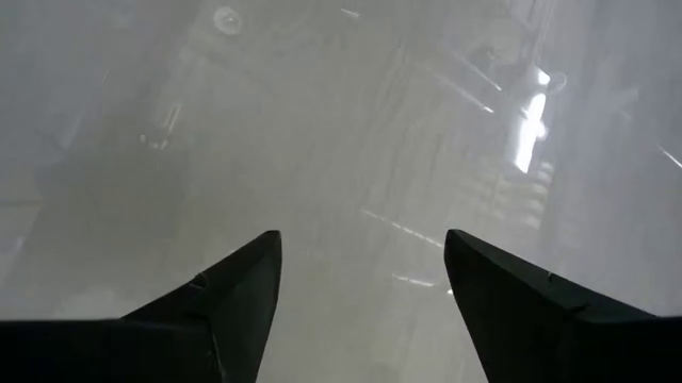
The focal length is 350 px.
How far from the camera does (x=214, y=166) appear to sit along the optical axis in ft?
0.542

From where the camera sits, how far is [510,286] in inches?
2.96

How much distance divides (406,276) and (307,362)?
79mm

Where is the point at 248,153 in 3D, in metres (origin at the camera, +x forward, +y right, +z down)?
(0.172, -0.045, -0.018)

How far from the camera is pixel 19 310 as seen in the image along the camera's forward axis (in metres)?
0.135

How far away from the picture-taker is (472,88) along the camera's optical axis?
0.243m

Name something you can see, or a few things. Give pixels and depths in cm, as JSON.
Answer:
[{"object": "bench", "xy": [319, 127], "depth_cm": 18.9}]

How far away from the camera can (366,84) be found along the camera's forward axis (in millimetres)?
202

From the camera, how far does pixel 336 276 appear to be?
19.8cm

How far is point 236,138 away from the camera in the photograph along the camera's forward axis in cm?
16.9

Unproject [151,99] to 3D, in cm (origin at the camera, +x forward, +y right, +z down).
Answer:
(15.2, -8.2, -4.0)

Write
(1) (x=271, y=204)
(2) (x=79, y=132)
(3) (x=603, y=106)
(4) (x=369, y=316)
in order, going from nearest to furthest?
(2) (x=79, y=132)
(1) (x=271, y=204)
(4) (x=369, y=316)
(3) (x=603, y=106)

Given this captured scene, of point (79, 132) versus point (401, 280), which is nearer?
point (79, 132)

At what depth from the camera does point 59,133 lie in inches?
5.41

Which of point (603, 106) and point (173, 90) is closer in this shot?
point (173, 90)

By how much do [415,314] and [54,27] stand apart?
0.236 metres

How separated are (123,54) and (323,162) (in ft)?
0.339

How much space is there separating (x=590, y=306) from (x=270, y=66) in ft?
0.532
